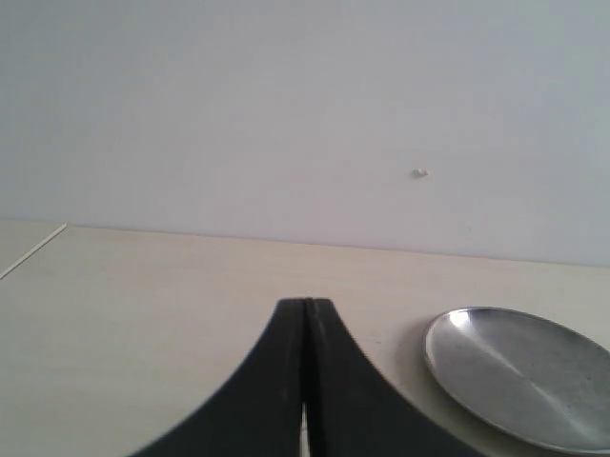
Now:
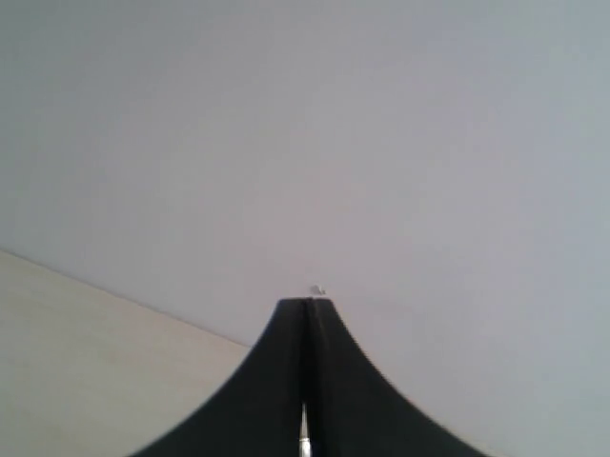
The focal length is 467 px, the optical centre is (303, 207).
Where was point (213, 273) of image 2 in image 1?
[310, 191]
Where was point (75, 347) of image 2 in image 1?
[211, 291]
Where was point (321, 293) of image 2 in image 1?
[423, 177]
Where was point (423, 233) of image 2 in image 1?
[517, 73]
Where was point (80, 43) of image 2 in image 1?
[104, 13]
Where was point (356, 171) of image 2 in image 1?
[419, 33]
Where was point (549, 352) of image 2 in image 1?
out of view
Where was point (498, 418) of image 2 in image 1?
out of view
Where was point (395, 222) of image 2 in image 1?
[480, 73]
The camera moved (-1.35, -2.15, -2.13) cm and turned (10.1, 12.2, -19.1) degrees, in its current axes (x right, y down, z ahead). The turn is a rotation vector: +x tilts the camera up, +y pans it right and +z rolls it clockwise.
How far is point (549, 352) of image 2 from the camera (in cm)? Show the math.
Same point in image 1: out of view, so can't triangulate
Estimated depth ≈ 74.8 cm
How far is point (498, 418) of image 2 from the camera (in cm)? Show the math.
Same point in image 1: out of view, so can't triangulate
Estimated depth ≈ 77.2 cm
